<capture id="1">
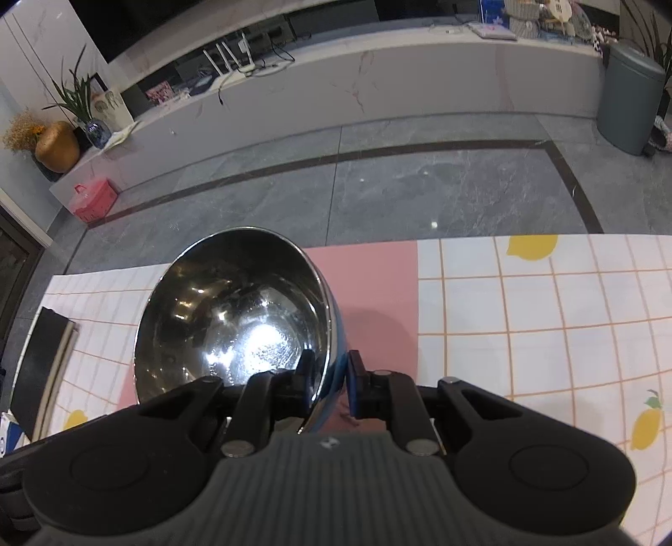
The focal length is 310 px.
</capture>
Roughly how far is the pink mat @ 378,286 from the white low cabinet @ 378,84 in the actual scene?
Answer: The distance is about 101.6 cm.
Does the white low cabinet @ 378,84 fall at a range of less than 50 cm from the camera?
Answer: No
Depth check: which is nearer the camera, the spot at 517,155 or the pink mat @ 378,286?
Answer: Should be the pink mat @ 378,286.
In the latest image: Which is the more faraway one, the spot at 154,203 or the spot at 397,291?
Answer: The spot at 154,203 is deeper.
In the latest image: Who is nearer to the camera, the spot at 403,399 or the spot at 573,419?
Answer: The nearer one is the spot at 403,399.
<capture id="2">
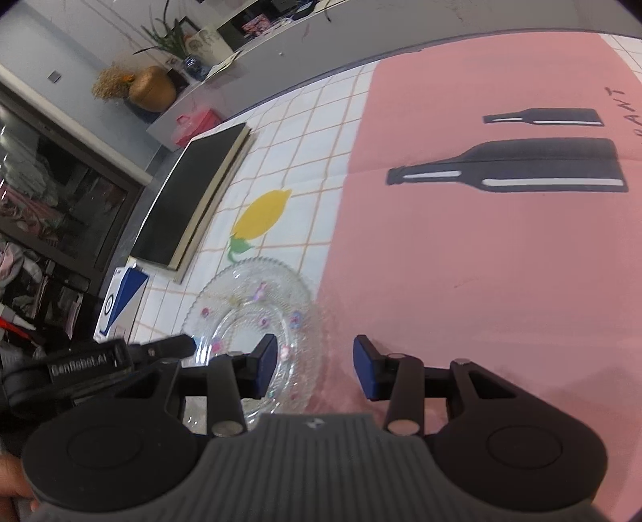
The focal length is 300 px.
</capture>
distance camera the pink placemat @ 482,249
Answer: Close to 15.2 cm.
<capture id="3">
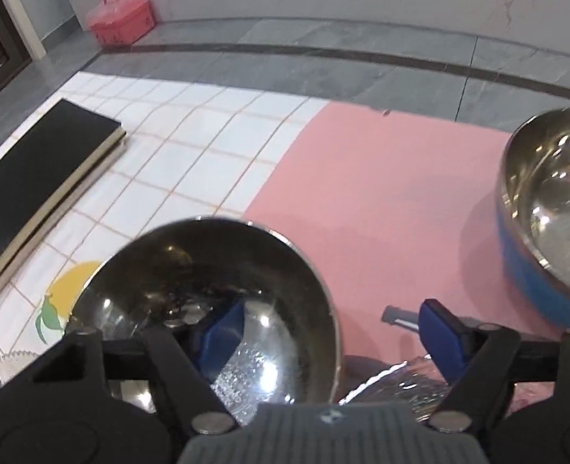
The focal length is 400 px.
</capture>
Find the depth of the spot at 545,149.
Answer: It's about 17.5 cm away.
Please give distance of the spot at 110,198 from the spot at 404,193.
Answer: Roughly 23.6 cm in a straight line.
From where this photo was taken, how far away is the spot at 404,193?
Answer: Close to 25.8 cm.
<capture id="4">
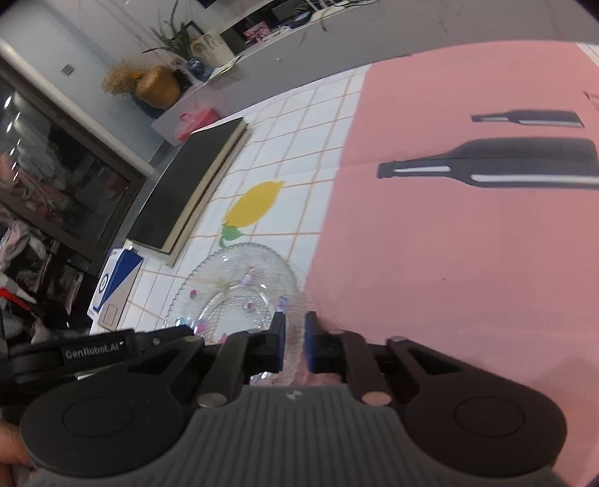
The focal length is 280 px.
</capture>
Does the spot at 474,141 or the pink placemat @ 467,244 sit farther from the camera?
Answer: The spot at 474,141 lies farther out.
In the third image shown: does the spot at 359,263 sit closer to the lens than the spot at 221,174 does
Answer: Yes
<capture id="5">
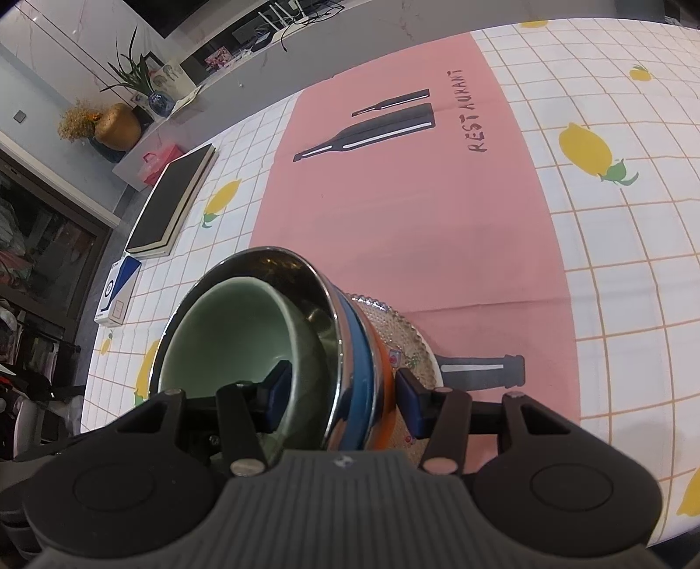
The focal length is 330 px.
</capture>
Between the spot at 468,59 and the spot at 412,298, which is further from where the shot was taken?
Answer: The spot at 468,59 is deeper.
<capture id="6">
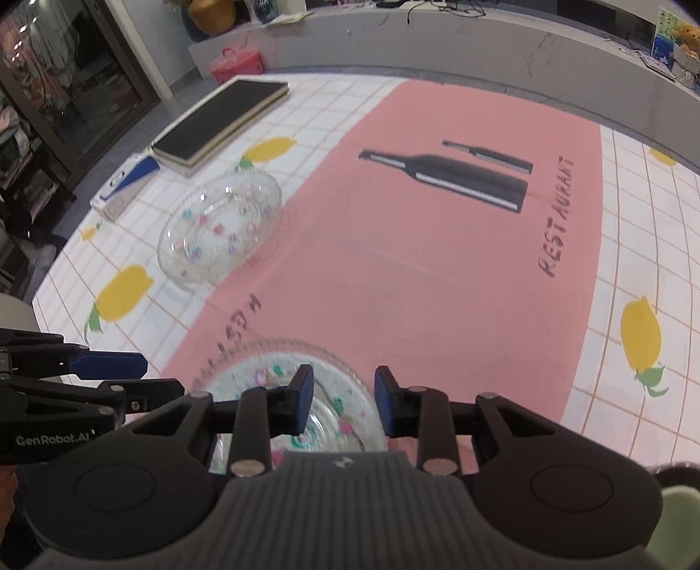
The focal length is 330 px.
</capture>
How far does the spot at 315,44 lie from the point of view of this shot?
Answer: 130.6 cm.
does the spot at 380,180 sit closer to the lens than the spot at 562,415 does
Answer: No
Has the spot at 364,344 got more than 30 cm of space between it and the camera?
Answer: No
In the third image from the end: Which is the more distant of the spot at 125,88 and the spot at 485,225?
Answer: The spot at 125,88 sits farther back.
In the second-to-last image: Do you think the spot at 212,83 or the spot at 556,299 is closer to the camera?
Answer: the spot at 556,299
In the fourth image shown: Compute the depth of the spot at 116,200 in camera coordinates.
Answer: The depth is 223.9 cm.
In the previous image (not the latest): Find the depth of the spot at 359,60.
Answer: Roughly 119.8 cm from the viewpoint.
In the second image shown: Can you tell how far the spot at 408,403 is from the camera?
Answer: It's about 6.7 cm away.
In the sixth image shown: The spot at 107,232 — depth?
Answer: It's about 39.5 cm away.
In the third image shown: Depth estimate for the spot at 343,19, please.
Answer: It's about 122.3 cm away.
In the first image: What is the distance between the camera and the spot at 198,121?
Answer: About 113.6 cm from the camera.
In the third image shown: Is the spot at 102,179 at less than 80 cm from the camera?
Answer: Yes
